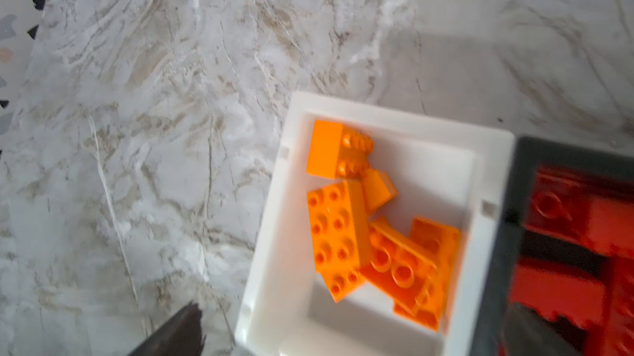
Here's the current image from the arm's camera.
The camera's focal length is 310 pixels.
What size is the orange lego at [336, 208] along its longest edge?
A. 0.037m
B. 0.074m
B
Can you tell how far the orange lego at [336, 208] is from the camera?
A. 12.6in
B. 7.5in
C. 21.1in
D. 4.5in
B
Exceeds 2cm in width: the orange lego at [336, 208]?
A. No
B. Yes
B
